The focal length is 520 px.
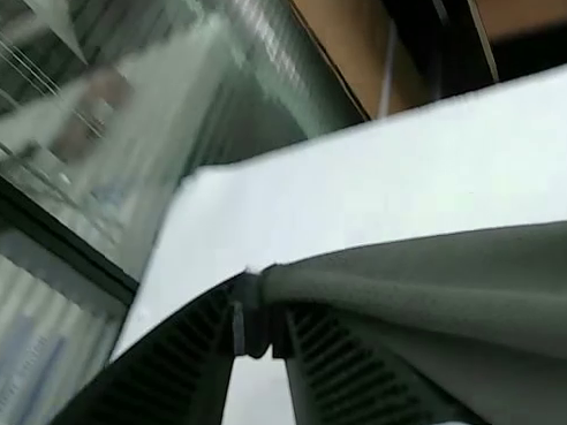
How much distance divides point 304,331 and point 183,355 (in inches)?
1.02

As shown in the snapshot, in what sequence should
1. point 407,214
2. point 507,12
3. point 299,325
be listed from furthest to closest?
point 507,12, point 407,214, point 299,325

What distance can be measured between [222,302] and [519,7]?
152.9 cm

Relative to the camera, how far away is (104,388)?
0.293 feet

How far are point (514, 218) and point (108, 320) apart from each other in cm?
58.5

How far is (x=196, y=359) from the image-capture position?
3.98 inches

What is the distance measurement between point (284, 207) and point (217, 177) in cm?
17.1

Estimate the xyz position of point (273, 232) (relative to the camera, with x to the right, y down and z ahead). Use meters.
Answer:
(-0.012, 0.023, 0.612)

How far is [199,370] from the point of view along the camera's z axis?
0.098m

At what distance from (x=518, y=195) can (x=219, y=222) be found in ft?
1.206

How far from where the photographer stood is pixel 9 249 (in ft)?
2.195

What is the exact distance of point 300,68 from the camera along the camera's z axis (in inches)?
57.32

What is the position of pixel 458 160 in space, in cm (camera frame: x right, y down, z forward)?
(17.8, -5.3, 53.0)

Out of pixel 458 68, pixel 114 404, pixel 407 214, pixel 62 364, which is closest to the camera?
pixel 114 404

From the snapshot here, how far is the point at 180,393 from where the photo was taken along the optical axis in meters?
0.092

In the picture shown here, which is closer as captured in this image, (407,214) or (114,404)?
(114,404)

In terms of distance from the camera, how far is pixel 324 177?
2.060ft

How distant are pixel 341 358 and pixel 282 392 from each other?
0.384 meters

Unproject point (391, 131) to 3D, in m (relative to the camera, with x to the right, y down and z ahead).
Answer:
(0.128, -0.096, 0.618)

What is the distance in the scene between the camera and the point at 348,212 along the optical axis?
1.859 feet

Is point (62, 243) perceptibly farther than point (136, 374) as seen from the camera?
Yes

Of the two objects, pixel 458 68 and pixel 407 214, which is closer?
pixel 407 214

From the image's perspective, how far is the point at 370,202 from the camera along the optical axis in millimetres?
559
